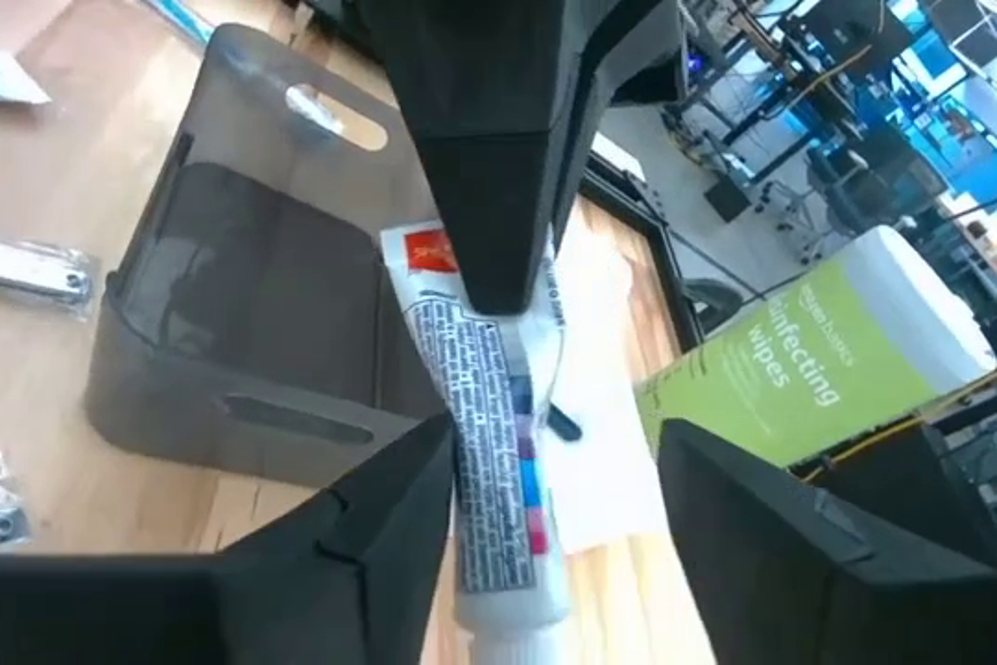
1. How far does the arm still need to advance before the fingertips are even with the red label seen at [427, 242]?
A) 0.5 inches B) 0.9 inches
B)
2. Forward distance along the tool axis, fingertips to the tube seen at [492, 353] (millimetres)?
7 millimetres
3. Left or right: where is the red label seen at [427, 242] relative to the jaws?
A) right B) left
B)
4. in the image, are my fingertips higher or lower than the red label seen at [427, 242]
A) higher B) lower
B)
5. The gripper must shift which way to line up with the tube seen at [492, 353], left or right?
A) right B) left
B)
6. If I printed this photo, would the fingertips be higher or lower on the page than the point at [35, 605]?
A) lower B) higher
B)
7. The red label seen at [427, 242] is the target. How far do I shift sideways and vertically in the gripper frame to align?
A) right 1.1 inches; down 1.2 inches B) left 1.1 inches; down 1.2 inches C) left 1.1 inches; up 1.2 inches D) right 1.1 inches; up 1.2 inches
C)
